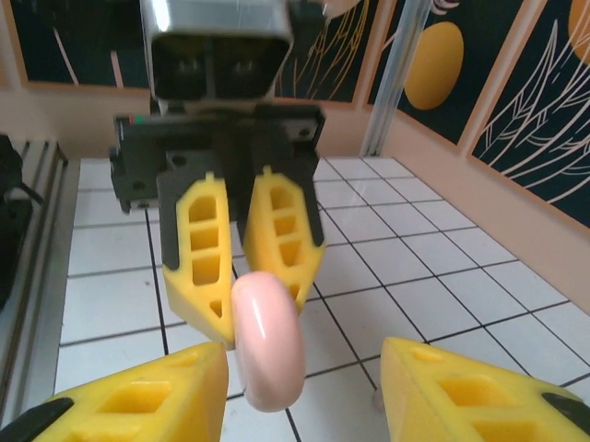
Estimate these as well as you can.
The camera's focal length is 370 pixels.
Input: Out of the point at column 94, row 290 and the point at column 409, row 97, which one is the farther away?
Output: the point at column 409, row 97
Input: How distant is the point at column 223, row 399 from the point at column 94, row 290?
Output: 0.400m
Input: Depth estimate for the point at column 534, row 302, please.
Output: 0.553m
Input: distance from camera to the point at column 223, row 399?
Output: 0.090m
